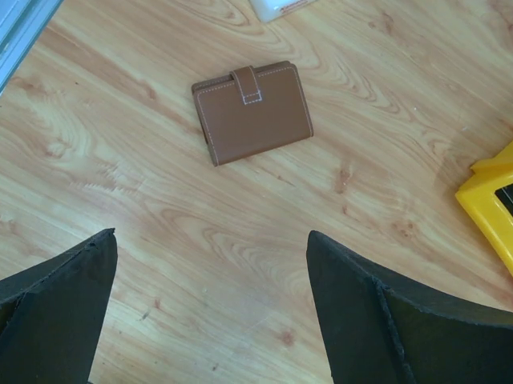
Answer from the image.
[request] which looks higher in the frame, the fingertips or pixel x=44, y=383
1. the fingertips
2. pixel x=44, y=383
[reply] 1
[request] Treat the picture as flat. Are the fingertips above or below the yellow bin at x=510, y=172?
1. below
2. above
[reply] 1
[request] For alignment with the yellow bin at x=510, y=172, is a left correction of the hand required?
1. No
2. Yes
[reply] 1
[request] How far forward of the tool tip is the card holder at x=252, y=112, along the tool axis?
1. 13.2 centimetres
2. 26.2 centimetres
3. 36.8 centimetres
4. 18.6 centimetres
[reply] 4
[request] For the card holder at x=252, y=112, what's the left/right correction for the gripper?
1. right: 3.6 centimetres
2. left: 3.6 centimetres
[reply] 1
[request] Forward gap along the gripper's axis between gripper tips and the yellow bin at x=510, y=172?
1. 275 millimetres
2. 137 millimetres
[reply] 2
